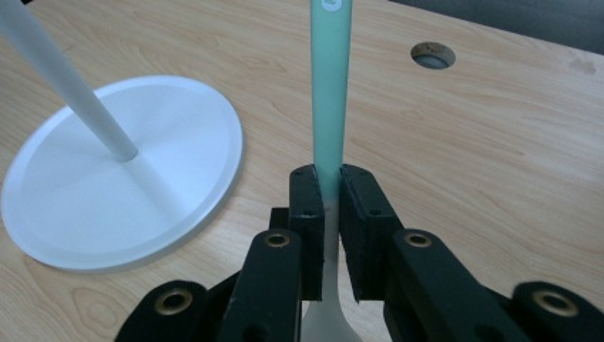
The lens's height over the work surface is 0.229 metres.
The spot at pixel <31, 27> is 0.137 metres above the work surface.
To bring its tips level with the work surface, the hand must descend 0.131 metres.
